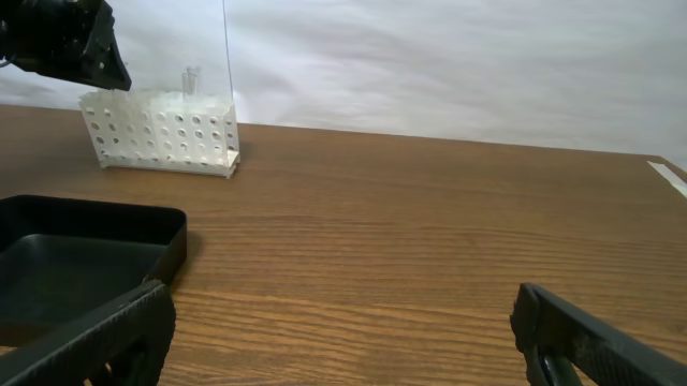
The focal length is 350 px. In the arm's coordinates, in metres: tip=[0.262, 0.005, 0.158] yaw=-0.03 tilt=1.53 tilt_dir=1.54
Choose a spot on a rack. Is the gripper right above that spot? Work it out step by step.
Rack: pixel (161, 135)
Going straight down, the gripper lands: below the image
Offset right in the image ≈ -0.228 m
Offset up in the image ≈ 0.346 m
Image right, in the arm's axes = (cos(yaw), sin(yaw)) = (cos(-0.03), sin(-0.03)) = (1.000, -0.030)
Image up, in the arm's axes = (-sin(yaw), cos(yaw)) = (0.030, 1.000)
Move = offset right × image right + offset up × image up = -0.228 × (1.000, -0.030) + 0.346 × (0.030, 1.000) = (-0.218, 0.353) m
Target = tip + move = (0.262, 0.005) + (-0.218, 0.353) = (0.044, 0.358) m
Distance to move = √((-0.218)² + 0.353²) = 0.415 m
Lined up (within 0.02 m)? 0.415 ≥ 0.02, so no
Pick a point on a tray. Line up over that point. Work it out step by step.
Tray: pixel (76, 258)
Going straight down, the gripper lands: below the image
Offset right in the image ≈ -0.243 m
Offset up in the image ≈ 0.178 m
Image right, in the arm's axes = (cos(yaw), sin(yaw)) = (cos(-0.03), sin(-0.03)) = (1.000, -0.030)
Image up, in the arm's axes = (-sin(yaw), cos(yaw)) = (0.030, 1.000)
Move = offset right × image right + offset up × image up = -0.243 × (1.000, -0.030) + 0.178 × (0.030, 1.000) = (-0.238, 0.185) m
Target = tip + move = (0.262, 0.005) + (-0.238, 0.185) = (0.024, 0.190) m
Distance to move = √((-0.238)² + 0.185²) = 0.301 m
Lined up before the move (within 0.02 m)? 0.301 ≥ 0.02, so no
